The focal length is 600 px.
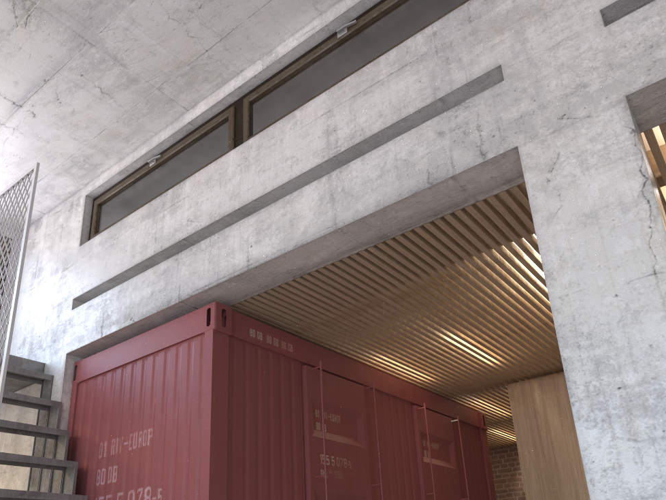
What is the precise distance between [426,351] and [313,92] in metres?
2.67

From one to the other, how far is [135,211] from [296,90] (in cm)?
197

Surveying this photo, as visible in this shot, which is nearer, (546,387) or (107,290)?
(107,290)

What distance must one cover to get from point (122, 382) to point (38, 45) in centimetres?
270

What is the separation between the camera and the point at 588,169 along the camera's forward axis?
2921 millimetres

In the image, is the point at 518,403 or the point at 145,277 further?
the point at 518,403

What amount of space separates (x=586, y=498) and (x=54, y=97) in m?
6.24

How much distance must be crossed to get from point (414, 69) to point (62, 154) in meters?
3.71

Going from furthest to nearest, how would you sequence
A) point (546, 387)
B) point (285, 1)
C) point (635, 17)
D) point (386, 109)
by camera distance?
point (546, 387), point (285, 1), point (386, 109), point (635, 17)

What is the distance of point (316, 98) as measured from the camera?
4.44 metres

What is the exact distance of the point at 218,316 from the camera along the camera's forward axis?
175 inches

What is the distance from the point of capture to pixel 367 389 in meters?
5.84

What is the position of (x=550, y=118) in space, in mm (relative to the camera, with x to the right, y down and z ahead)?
(1101, -657, 3169)

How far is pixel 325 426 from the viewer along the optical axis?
506 centimetres

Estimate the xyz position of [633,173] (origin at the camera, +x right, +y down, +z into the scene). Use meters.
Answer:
(1.35, -0.34, 2.78)

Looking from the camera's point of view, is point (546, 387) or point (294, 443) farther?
point (546, 387)

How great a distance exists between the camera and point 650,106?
3030 millimetres

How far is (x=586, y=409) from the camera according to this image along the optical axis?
8.12 ft

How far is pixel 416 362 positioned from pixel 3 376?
3819 millimetres

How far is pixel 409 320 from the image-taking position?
5.15m

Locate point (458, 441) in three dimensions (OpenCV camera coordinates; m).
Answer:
(1.54, 2.33, 7.07)

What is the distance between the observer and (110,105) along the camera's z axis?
543 cm

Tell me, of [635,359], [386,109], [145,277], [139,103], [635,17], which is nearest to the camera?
[635,359]
